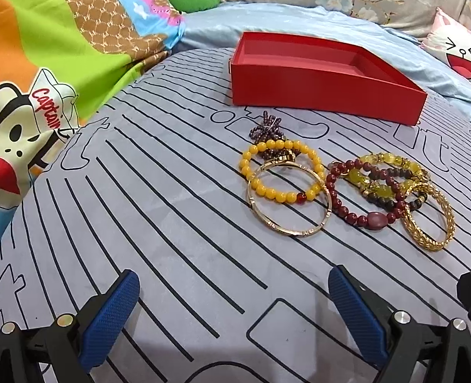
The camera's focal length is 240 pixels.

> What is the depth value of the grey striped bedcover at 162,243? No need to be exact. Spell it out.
one hundred forty-one millimetres
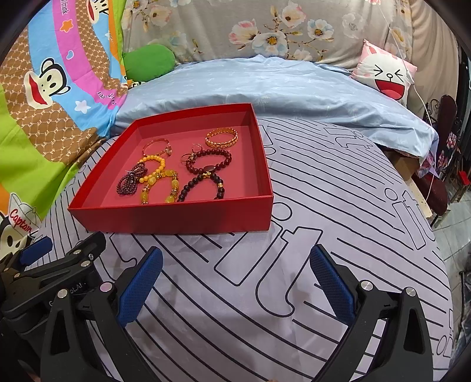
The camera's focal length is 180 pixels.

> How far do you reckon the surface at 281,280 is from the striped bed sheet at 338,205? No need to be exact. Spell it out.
one hundred thirteen millimetres
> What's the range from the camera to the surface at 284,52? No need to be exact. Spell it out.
eight hundred fifty-four millimetres
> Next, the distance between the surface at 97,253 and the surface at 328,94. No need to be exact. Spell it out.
six hundred millimetres
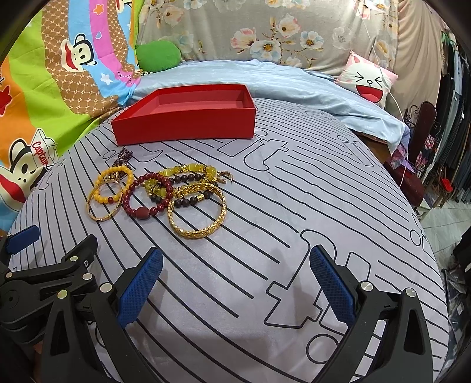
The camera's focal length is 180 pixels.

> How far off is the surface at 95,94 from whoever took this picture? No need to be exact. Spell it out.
three hundred ninety-eight millimetres
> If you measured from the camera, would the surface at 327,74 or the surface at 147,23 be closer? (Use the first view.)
the surface at 327,74
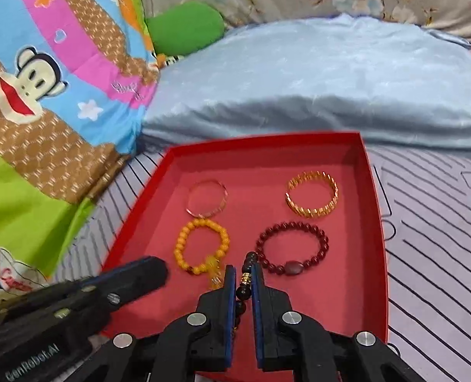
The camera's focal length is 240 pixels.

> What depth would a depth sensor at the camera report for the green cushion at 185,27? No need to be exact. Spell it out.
eight hundred twelve millimetres
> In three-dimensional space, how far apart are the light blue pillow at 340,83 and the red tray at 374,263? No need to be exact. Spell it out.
three hundred twenty-three millimetres
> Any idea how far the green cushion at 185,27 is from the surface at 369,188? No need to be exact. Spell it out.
nine hundred eighty-eight millimetres
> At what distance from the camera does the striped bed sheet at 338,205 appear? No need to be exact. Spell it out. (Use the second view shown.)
one hundred ninety millimetres
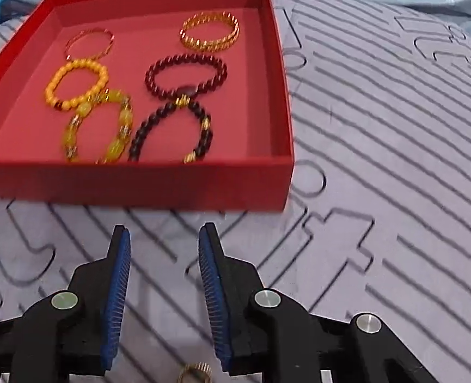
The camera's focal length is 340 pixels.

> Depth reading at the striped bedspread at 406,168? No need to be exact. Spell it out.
two hundred nine millimetres
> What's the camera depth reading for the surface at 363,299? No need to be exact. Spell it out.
one hundred sixty-eight millimetres
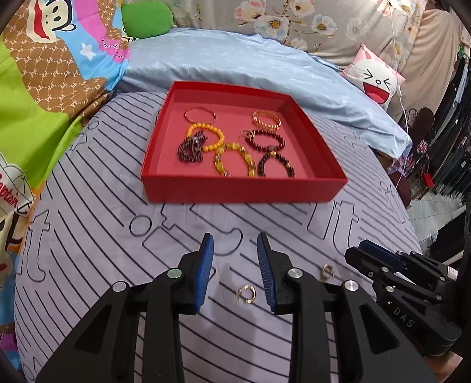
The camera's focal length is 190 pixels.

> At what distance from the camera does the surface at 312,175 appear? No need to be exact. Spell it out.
two hundred seventy-five millimetres
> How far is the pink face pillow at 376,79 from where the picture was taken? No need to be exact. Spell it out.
seven hundred forty-one millimetres
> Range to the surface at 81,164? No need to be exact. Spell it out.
two hundred two millimetres
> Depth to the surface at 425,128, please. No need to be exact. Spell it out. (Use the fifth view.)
two hundred twenty-five millimetres
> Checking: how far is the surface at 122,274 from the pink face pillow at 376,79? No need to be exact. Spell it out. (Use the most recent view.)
one thousand three hundred sixty-three millimetres
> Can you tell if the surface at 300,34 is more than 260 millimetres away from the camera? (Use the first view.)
yes
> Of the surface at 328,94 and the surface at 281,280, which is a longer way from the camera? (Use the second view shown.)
the surface at 328,94
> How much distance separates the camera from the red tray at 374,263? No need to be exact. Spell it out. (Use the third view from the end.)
one hundred fifty-two millimetres
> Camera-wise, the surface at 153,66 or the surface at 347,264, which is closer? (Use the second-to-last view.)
the surface at 347,264
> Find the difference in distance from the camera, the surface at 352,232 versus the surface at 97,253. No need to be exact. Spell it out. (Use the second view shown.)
forty-nine millimetres
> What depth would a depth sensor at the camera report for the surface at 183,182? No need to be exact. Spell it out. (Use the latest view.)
one hundred seventy-three millimetres
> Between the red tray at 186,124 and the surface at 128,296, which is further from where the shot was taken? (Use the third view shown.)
the red tray at 186,124
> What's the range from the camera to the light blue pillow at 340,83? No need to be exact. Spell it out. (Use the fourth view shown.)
three hundred fifty-three millimetres
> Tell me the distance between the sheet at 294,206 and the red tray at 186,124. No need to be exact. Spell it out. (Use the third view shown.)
one hundred ninety-six millimetres
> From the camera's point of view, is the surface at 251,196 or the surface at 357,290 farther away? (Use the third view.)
the surface at 251,196
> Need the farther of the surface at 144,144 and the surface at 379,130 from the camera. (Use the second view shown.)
the surface at 379,130
